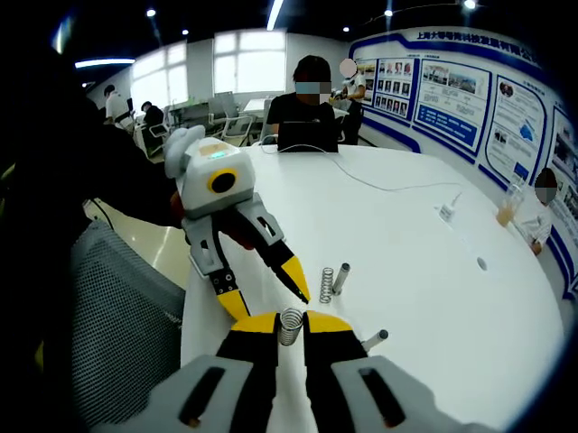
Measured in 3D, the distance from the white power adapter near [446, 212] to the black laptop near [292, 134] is 539 mm.
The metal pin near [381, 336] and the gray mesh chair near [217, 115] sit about 4135 mm from each other.
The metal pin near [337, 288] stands 58 mm high.
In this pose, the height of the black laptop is 100 mm.
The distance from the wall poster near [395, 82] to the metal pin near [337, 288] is 3540 mm.
